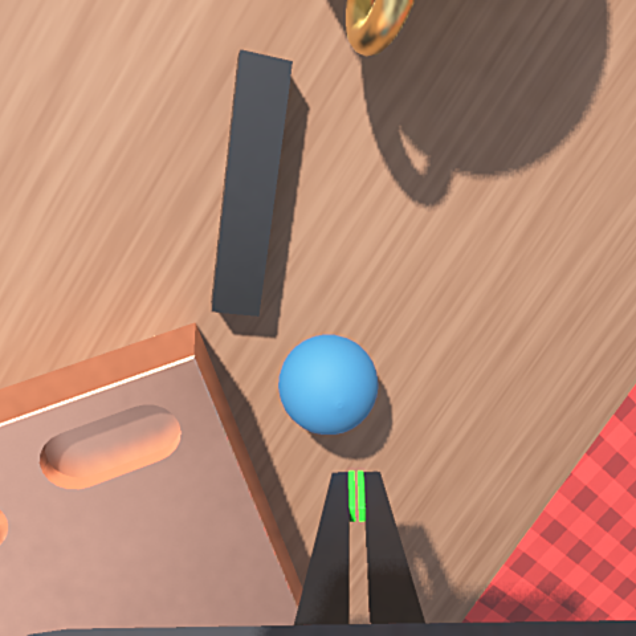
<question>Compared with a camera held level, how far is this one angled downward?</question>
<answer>70°</answer>
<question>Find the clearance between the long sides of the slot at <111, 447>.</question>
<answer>22 mm</answer>
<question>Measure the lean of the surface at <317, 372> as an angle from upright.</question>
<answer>46°</answer>
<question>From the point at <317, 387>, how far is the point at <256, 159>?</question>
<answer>84 mm</answer>
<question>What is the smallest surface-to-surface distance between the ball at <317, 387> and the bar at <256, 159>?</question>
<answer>19 mm</answer>
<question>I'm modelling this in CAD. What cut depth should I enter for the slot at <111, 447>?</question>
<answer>7 mm</answer>
